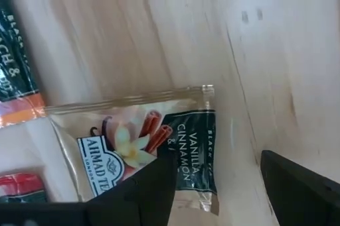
The side of the gripper that the pale vanilla cinnamon sachet near x=144, y=152 is on is the left.
The TCP, moving up or down in the tool frame to center on the pale vanilla cinnamon sachet near x=144, y=152, needs to go 0.3 centimetres up.
